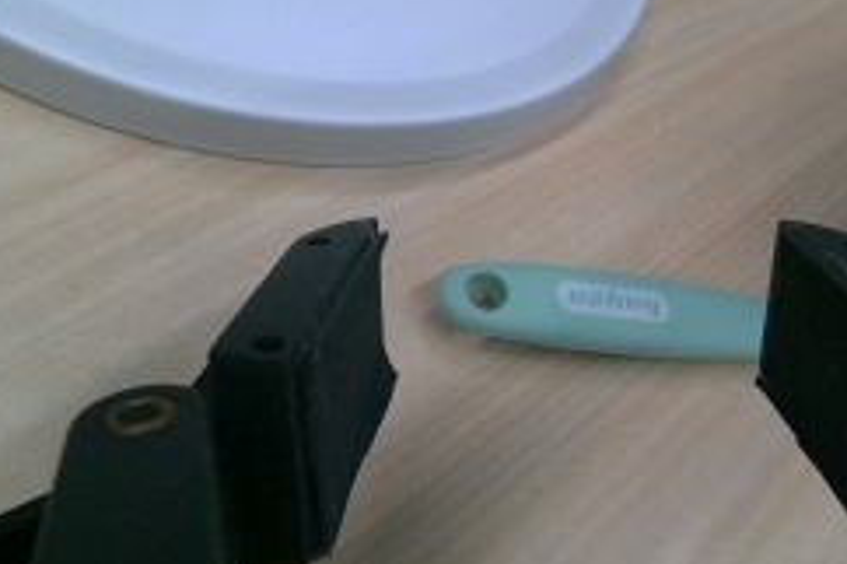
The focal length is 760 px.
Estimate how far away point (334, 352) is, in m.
0.080
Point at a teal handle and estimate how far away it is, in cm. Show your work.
Location: (617, 313)
Edge pixels: (595, 351), (604, 271)
Size in pixels = √((604 - 595)² + (351 - 271)²) = 81 px
Real size ≈ 1.5 cm
Distance from the camera = focal length × real size / size in pixels = 760 × 1.5 / 81 = 14.1 cm
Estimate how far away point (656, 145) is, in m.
0.193
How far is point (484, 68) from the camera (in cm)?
16.6
